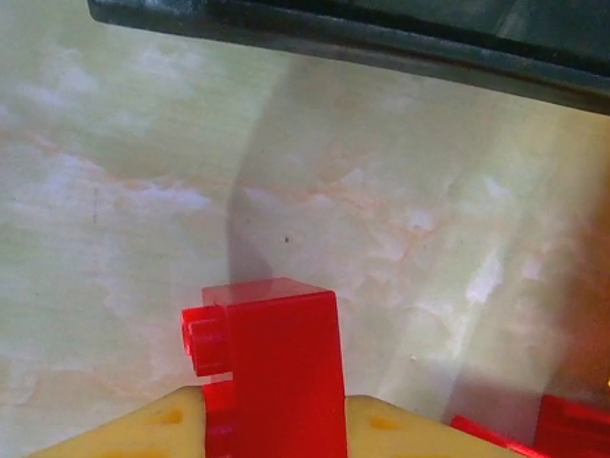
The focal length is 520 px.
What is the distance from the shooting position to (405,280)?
131 millimetres

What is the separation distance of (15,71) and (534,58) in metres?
0.107

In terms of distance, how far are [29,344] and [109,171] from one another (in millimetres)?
40

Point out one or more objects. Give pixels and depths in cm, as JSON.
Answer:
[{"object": "red brick", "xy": [272, 413], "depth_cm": 8.3}]

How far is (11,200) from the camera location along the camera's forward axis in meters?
0.104

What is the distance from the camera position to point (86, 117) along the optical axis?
109 mm

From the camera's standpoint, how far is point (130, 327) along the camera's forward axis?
11.0 centimetres

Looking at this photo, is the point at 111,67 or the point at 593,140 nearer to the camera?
the point at 111,67

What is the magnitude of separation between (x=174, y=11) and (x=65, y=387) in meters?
0.079

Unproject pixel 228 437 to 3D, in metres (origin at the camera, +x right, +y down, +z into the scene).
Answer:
(-0.013, 0.034, 0.083)

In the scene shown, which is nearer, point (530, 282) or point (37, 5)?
point (37, 5)

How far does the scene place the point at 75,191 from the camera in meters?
0.108

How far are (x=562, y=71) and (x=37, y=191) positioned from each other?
111mm

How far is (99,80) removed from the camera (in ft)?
0.363

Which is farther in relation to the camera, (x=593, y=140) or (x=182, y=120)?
(x=593, y=140)

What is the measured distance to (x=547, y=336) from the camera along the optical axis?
143mm

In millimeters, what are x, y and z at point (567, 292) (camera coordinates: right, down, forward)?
(71, 17, 145)

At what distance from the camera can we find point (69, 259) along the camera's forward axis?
10.7 centimetres
